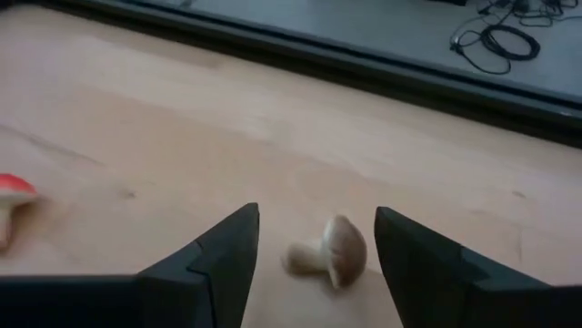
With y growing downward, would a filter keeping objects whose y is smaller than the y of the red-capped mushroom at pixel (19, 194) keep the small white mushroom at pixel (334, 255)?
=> no
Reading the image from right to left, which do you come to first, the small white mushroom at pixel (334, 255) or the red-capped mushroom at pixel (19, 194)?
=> the small white mushroom
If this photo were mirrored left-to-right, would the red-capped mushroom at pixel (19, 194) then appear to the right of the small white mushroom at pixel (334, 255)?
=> yes
